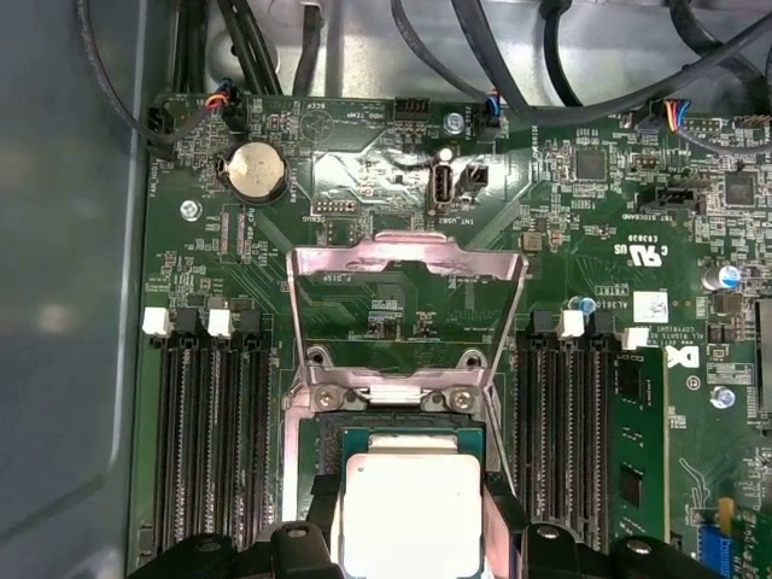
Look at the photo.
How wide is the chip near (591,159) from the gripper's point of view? roughly 0.5 in
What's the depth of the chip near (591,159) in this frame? roughly 7.0 in
